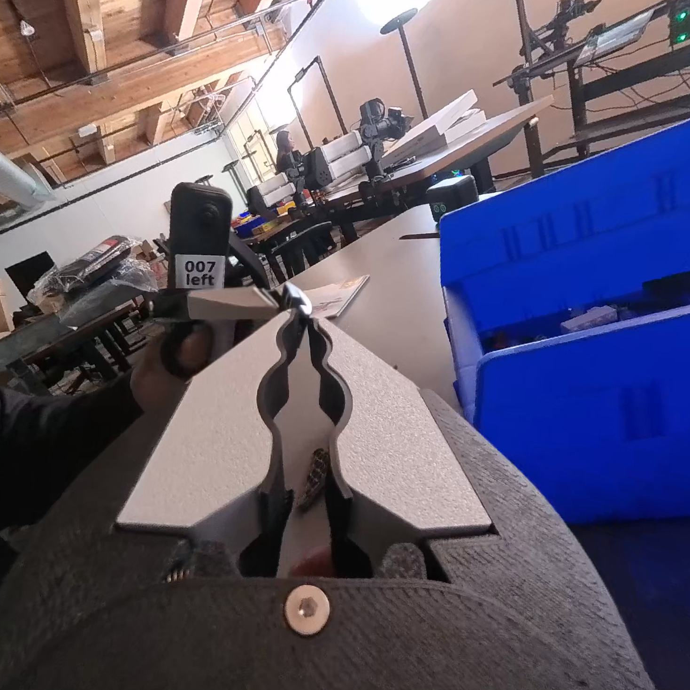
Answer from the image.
Nearer to camera: pixel <354, 137>, or pixel <683, 641>?
Answer: pixel <683, 641>
Nearer to camera: pixel <654, 412>, or pixel <20, 10>?
Answer: pixel <654, 412>
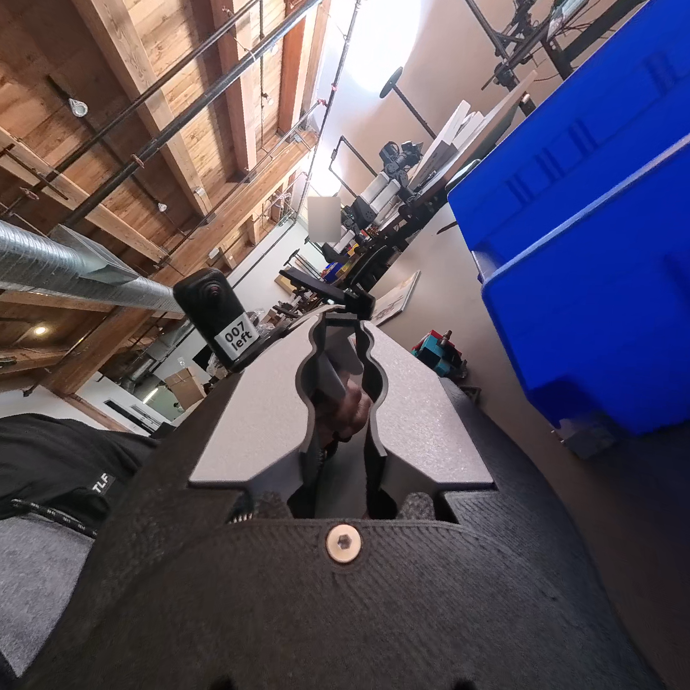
Nearer to camera: pixel <252, 574>, or pixel <523, 398>?
Answer: pixel <252, 574>
Nearer to camera: pixel <639, 469>, or pixel <429, 352>?
Answer: pixel <639, 469>
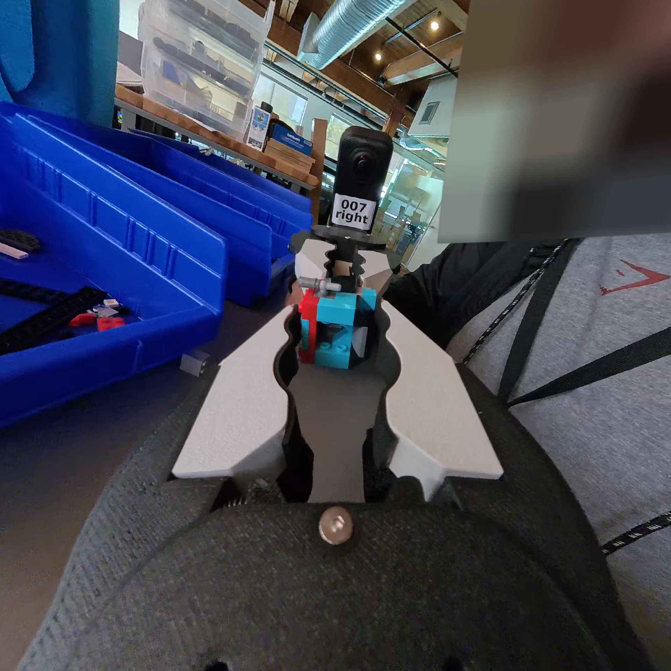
Nearer to camera: pixel <47, 129>, or pixel <238, 5>?
Answer: pixel <47, 129>
Nearer to camera: pixel <563, 293>, or pixel <583, 398>?
Answer: pixel <583, 398>
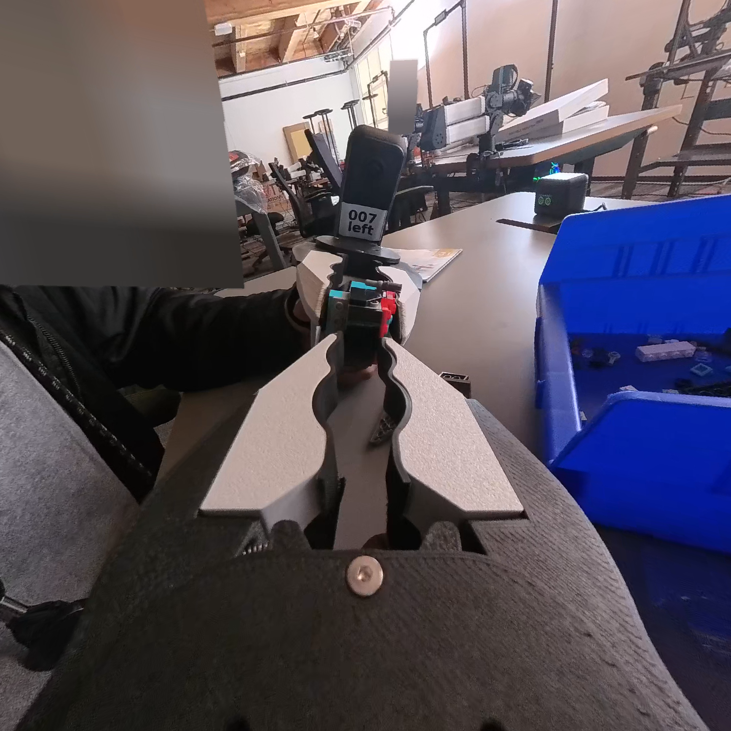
Nearer to camera: pixel <490, 730>, or pixel <490, 446>?
Answer: pixel <490, 730>
Nearer to camera: pixel <442, 344>, or pixel <580, 503>?
Answer: pixel <580, 503>
